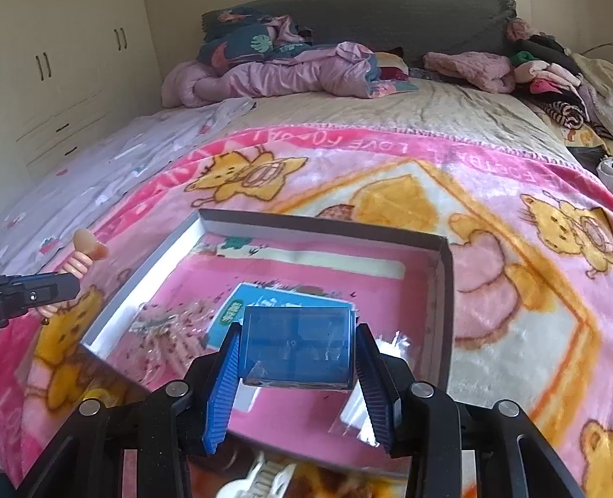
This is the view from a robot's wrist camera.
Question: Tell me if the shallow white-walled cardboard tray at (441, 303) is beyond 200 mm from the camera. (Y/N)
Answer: Y

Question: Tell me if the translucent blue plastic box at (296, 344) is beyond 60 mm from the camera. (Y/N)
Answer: Y

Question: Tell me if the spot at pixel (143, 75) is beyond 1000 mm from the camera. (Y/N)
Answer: Y

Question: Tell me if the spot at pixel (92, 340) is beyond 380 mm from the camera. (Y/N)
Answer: N

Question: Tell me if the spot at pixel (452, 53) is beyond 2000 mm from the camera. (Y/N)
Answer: N

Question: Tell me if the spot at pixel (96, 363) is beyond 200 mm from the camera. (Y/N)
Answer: Y

